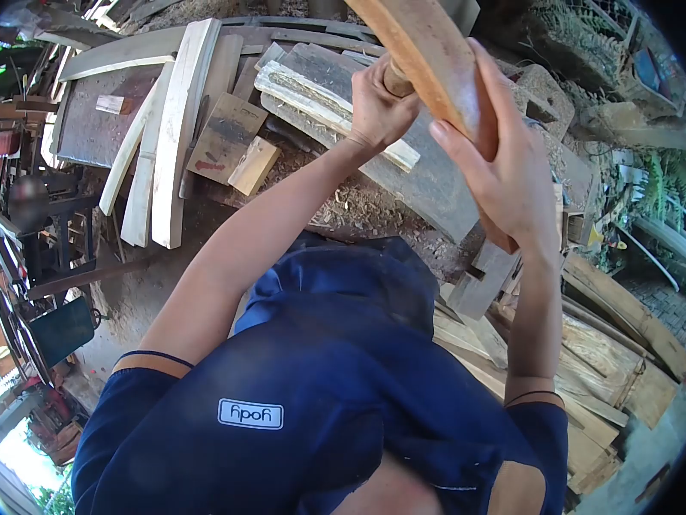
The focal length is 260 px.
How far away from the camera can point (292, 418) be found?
0.128 meters

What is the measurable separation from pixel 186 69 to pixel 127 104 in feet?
1.071

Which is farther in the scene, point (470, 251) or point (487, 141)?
point (470, 251)

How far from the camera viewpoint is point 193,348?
16.7 centimetres

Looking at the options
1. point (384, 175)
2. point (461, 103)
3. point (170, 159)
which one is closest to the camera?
point (461, 103)

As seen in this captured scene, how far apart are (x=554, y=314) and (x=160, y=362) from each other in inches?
13.37

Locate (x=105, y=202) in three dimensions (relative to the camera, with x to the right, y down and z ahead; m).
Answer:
(-0.765, -0.183, 0.579)

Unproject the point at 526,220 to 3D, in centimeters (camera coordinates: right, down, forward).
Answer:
(13.7, -2.7, 16.1)

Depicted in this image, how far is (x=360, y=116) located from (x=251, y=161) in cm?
36.5

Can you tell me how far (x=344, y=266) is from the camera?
34.9 cm

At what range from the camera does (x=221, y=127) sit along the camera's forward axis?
0.481 m

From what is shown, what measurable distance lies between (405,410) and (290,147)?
0.552 meters

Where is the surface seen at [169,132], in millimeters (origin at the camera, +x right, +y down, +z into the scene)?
(-408, -304, 479)

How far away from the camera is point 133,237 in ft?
1.973

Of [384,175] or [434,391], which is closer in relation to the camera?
[434,391]

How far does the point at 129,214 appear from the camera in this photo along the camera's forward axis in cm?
58.6

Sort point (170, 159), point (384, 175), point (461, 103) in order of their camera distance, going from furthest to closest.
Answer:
point (170, 159), point (384, 175), point (461, 103)

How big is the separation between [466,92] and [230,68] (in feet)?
1.858

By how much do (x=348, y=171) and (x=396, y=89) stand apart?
97 millimetres

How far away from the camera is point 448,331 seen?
1.097 m

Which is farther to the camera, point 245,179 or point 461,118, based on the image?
point 245,179

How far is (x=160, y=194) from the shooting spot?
1.810ft

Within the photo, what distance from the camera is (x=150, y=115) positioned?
18.87 inches
